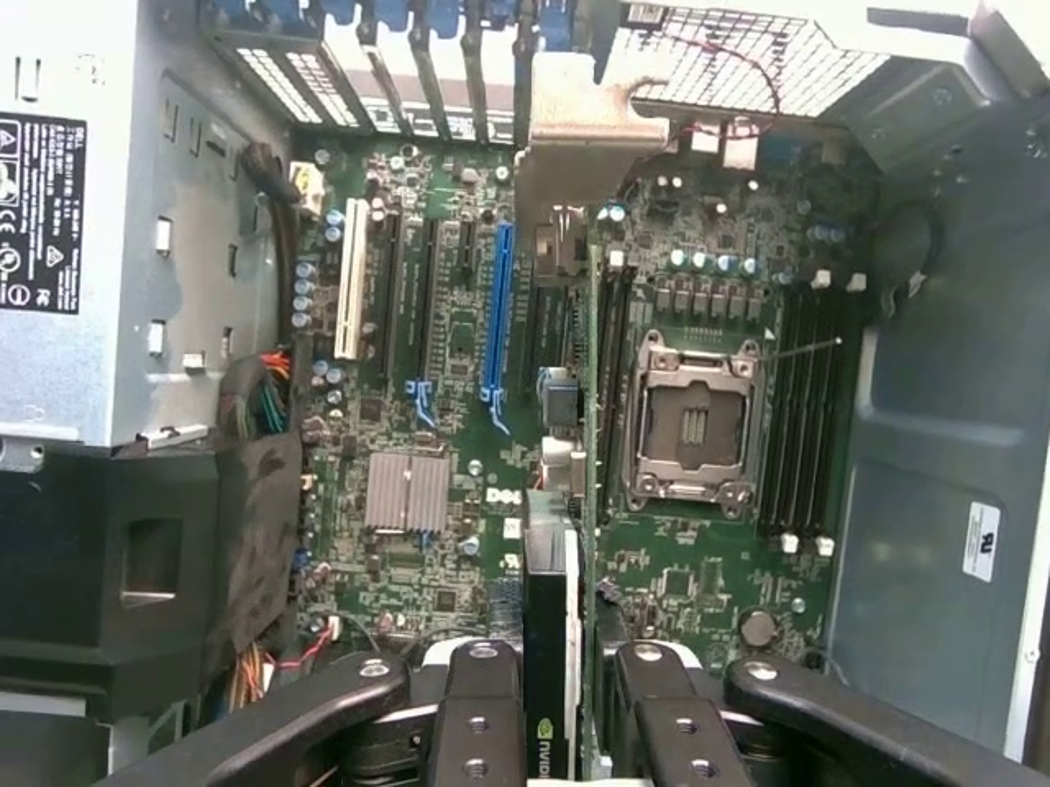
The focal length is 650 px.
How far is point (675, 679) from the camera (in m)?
0.099
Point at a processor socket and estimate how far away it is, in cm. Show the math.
Pixel: (691, 433)
Edges: (686, 498), (698, 353)
Size in the image = √((698 − 686)² + (498 − 353)²) = 145 px
Actual size ≈ 8.2 cm
Depth = focal length × actual size ÷ size in the image = 650 × 8.2 ÷ 145 = 36.8 cm
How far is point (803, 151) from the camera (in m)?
0.355
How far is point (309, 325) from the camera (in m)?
0.357
